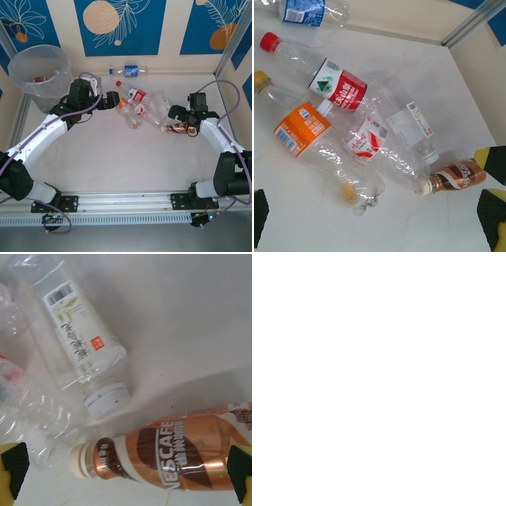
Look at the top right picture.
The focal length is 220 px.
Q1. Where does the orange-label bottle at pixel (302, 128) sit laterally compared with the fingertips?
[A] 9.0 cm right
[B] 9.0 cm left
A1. B

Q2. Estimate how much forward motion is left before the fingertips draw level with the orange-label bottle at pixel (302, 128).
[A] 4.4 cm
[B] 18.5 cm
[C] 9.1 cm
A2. B

